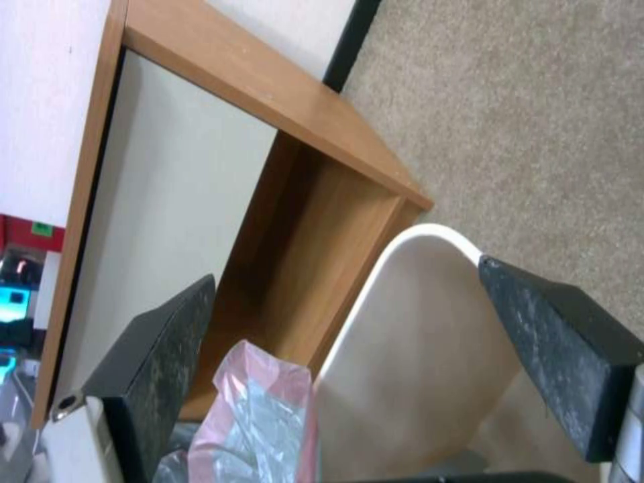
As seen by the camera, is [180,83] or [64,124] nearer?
[180,83]

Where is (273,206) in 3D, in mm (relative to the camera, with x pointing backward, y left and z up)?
(-768, 118, 65)

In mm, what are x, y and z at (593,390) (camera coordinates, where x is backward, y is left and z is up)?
(-73, -61, -25)

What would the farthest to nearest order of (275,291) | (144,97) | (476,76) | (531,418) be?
(275,291) > (476,76) > (531,418) > (144,97)

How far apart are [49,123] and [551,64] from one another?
79.0 cm

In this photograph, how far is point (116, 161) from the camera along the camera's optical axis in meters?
0.313

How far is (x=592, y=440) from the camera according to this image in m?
0.074

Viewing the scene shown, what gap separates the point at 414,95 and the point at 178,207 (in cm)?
43.1

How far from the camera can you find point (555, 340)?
0.279 feet

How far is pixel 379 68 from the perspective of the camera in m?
0.682

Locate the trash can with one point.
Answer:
[416,356]

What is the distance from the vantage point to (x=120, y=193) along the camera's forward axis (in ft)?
1.079

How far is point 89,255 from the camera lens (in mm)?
343

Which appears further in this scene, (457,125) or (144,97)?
(457,125)

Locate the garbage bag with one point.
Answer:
(258, 409)

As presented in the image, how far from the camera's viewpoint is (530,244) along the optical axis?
40.0 centimetres

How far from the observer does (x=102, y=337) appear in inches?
15.69

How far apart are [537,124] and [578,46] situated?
0.077m

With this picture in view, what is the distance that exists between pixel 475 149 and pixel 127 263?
0.474 m
